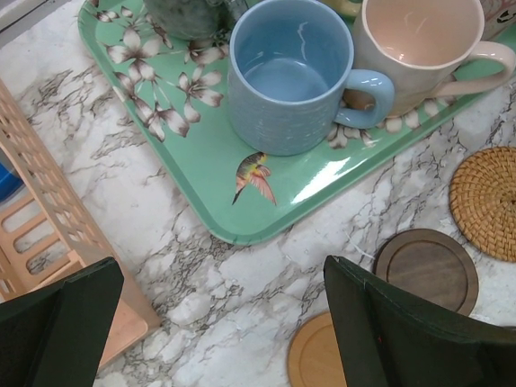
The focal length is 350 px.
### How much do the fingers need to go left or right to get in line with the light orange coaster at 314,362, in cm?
right by 7.0

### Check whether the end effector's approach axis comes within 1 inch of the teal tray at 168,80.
No.

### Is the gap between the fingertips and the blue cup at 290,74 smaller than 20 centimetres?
No.

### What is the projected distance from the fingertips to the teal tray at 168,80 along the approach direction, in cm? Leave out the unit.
24.9

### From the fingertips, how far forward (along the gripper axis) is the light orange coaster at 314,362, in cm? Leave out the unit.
1.5

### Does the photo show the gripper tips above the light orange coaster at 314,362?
Yes.

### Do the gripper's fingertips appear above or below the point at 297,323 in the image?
Above.

